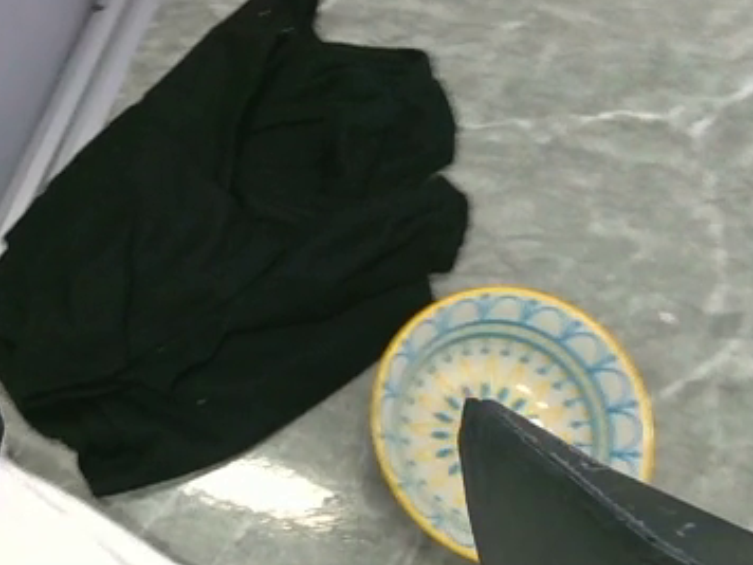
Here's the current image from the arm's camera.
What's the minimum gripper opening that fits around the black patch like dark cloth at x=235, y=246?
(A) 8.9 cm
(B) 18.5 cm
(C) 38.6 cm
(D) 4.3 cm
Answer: B
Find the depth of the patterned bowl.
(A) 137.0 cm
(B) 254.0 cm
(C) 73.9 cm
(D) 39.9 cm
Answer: D
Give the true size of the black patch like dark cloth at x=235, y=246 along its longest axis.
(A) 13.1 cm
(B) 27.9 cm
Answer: B
